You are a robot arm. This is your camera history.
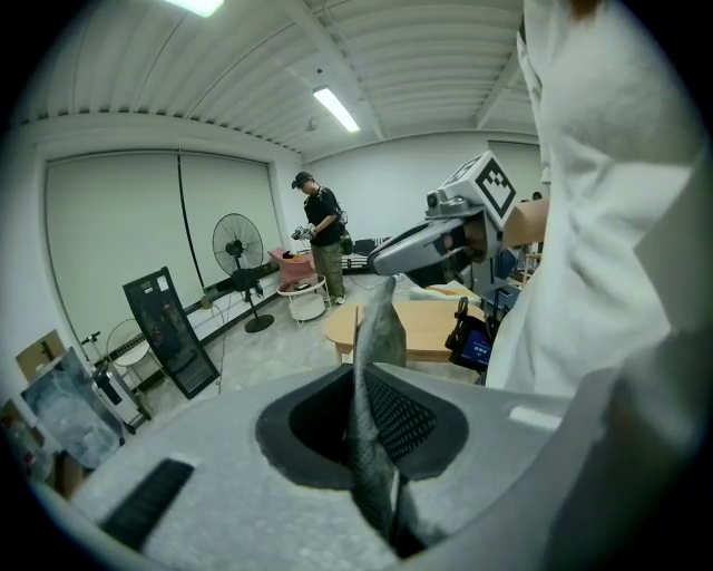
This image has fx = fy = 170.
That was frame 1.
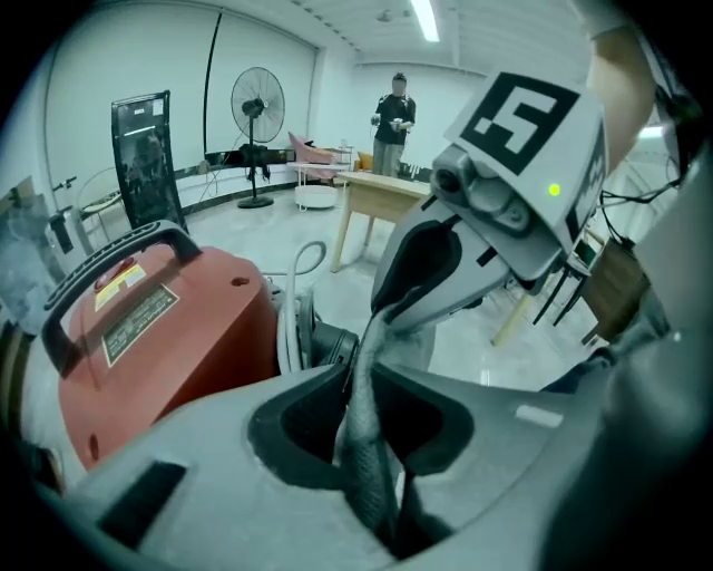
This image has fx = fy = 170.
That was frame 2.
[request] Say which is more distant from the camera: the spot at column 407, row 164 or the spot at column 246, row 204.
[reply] The spot at column 407, row 164 lies farther out.
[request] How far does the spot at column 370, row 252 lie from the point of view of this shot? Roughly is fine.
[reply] 1.1 meters.
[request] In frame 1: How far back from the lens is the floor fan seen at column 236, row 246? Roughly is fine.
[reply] Around 1.7 meters.
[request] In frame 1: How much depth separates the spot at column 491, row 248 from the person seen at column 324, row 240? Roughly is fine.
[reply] by 1.9 meters
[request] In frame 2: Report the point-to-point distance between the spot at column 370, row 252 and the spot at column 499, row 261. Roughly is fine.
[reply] Approximately 1.0 meters.
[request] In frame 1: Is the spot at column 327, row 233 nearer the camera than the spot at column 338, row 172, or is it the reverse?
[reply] That's the spot at column 327, row 233.
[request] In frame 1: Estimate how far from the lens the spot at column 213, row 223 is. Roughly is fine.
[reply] Approximately 2.0 meters.
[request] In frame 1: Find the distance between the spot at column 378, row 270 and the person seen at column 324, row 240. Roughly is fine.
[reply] They're about 2.0 meters apart.
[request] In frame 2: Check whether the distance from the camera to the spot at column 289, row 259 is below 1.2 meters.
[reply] yes
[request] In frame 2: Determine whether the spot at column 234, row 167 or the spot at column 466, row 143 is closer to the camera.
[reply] The closer one is the spot at column 466, row 143.
